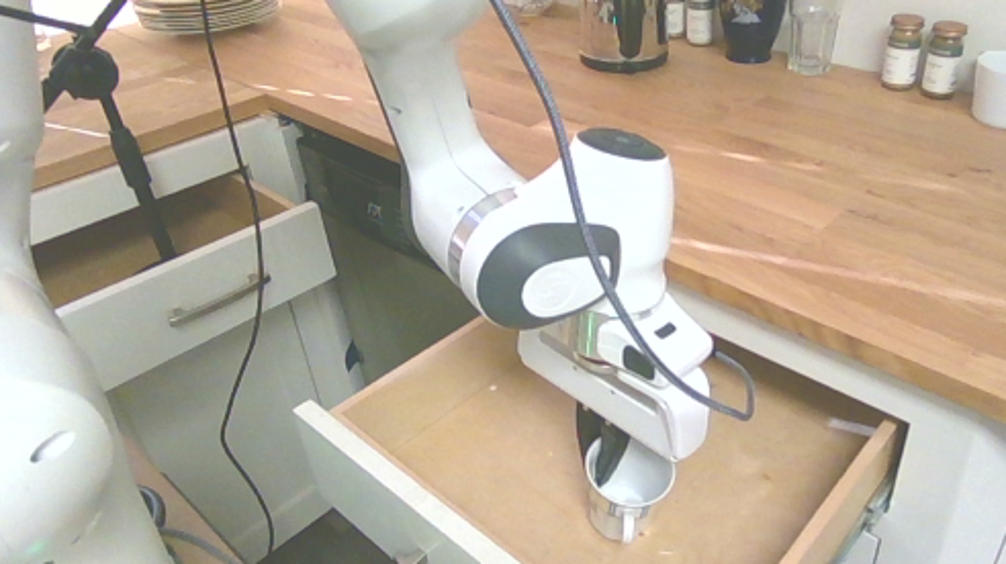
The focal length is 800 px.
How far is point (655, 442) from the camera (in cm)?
65.8
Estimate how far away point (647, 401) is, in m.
0.653
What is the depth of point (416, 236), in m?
0.624
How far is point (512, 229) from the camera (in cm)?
53.7
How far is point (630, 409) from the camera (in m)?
0.667
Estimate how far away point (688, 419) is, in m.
0.631
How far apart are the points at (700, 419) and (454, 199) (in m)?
0.262
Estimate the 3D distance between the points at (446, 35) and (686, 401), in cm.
33.2
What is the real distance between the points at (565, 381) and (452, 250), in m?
0.204
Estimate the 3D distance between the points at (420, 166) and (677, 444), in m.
0.296
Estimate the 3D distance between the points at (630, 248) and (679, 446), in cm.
16.9
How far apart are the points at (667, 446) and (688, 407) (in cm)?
4.3
